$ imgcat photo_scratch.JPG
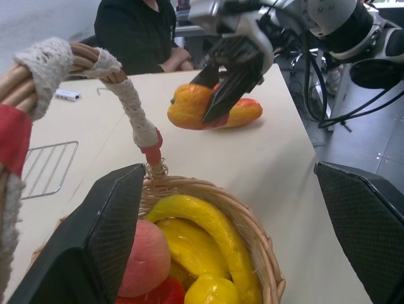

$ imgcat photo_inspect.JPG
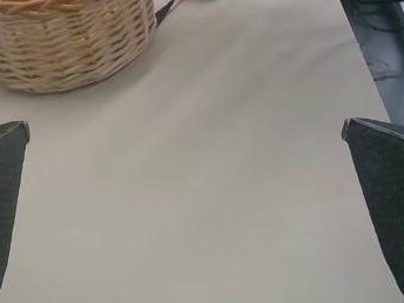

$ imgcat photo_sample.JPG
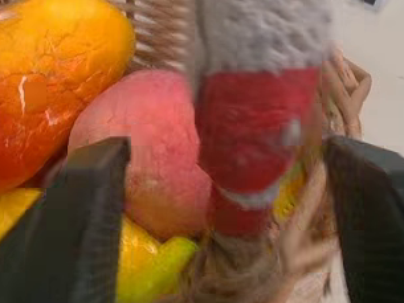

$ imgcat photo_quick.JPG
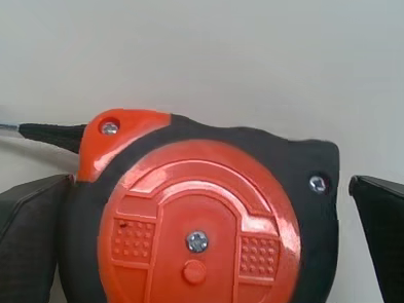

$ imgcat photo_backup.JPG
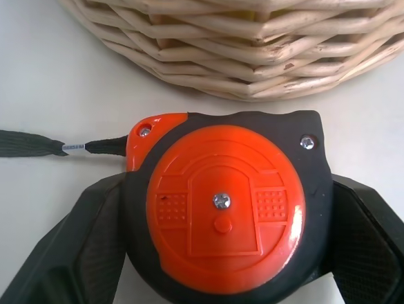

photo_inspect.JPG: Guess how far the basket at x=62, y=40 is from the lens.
41.6 cm from the camera.
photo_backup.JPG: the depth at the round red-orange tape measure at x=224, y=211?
Depth: 7.0 cm.
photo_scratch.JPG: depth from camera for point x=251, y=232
Point x=251, y=232 sits about 22.7 cm away.
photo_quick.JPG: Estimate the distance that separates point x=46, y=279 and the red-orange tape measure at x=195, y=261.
Around 3.1 cm, point to point.
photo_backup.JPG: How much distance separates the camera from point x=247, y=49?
Roughly 8.4 cm.
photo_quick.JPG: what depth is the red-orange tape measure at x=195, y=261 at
It's about 7.8 cm away.
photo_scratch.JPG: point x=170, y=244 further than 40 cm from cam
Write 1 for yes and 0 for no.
0
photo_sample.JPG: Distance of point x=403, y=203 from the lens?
About 7.2 cm from the camera.
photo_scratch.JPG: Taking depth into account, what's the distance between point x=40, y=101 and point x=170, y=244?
I get 22.5 cm.
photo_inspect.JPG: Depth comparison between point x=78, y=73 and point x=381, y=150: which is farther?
That's point x=78, y=73.
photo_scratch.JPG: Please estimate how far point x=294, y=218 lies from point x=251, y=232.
Around 14.2 cm, point to point.
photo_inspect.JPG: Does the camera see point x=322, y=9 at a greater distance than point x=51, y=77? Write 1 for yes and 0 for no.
1
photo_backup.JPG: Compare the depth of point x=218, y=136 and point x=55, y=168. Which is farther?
My answer is point x=55, y=168.
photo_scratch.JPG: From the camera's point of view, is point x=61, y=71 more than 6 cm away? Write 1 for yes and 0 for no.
1
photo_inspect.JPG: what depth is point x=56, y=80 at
The depth is 44.7 cm.
